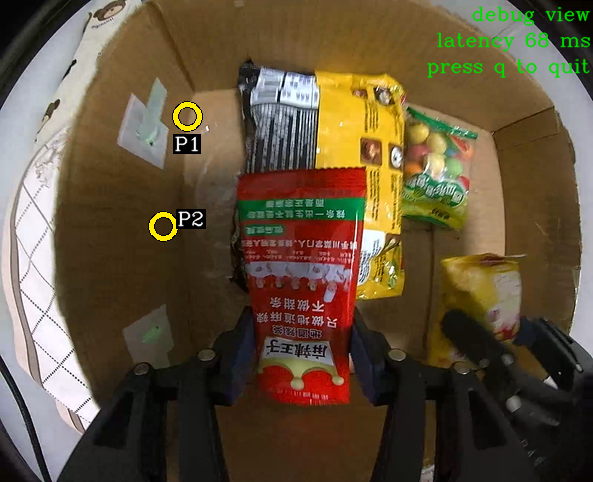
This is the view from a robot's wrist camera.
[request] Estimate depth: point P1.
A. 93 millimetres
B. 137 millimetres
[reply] B
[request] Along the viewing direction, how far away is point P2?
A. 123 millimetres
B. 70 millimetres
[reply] A
